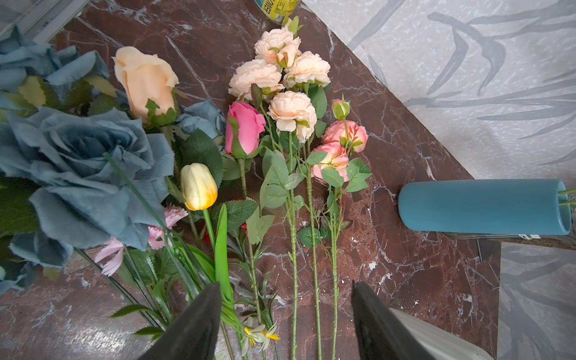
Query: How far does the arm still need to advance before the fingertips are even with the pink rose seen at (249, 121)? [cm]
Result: 16.2
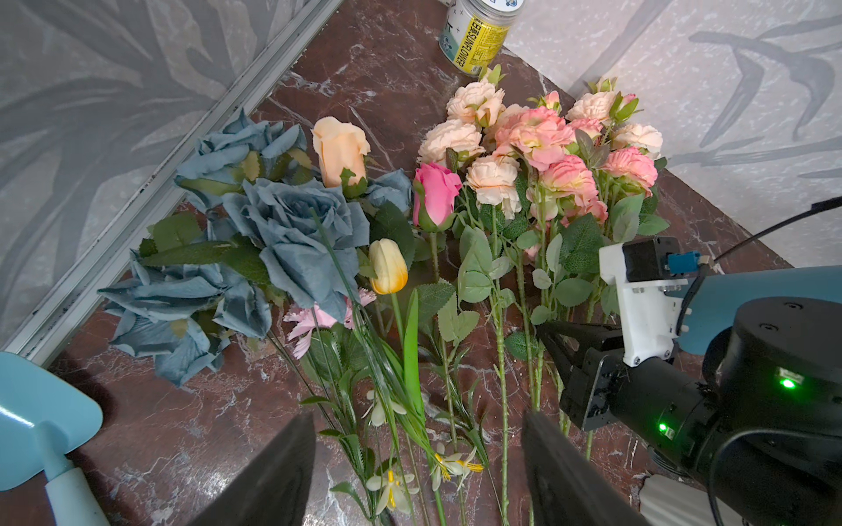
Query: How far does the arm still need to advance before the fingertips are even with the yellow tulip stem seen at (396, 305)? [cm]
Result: 15.3
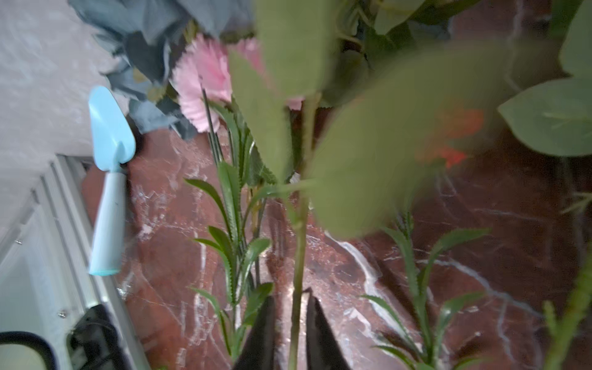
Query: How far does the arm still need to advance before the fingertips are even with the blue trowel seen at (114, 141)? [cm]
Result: 17.8
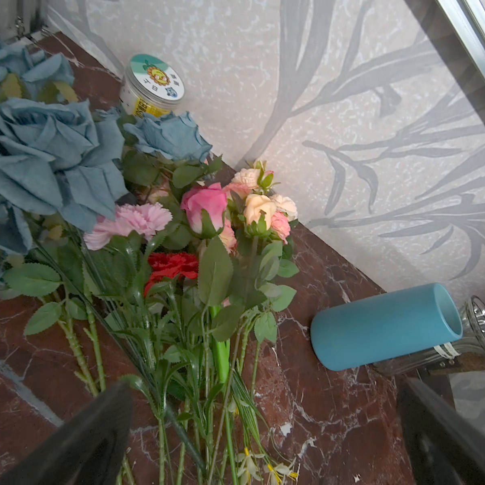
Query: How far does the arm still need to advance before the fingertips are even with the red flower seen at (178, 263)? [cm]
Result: 18.1
